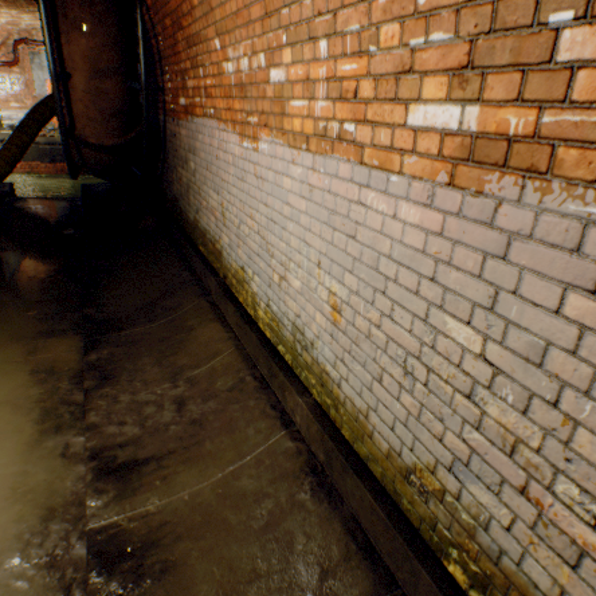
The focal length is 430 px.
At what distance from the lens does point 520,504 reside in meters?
1.40

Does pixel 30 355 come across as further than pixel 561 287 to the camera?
Yes

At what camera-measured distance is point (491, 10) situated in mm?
1296

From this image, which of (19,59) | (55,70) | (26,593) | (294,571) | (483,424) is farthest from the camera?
(19,59)

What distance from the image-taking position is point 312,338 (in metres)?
2.89

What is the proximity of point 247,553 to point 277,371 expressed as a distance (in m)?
1.28

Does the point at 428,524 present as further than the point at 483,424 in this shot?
Yes

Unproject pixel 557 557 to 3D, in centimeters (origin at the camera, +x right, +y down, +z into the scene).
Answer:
(84, 84, 128)

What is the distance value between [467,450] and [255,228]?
261cm

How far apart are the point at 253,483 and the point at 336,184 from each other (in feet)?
6.28

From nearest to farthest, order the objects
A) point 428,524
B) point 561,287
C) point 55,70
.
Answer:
point 561,287 < point 428,524 < point 55,70

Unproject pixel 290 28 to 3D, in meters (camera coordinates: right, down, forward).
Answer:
(-0.03, -1.53, 2.55)

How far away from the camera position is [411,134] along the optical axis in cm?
172

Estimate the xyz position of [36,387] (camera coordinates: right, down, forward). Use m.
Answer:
(-2.39, 0.84, 4.11)

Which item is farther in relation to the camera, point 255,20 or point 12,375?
point 12,375

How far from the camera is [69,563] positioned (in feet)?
8.30

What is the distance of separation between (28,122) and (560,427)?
12562 millimetres

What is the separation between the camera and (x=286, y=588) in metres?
2.13

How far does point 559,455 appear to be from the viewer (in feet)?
4.10

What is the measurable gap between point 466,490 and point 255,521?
138 centimetres

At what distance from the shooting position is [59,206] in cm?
1100

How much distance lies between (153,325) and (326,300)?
9.71 ft

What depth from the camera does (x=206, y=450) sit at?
3107mm
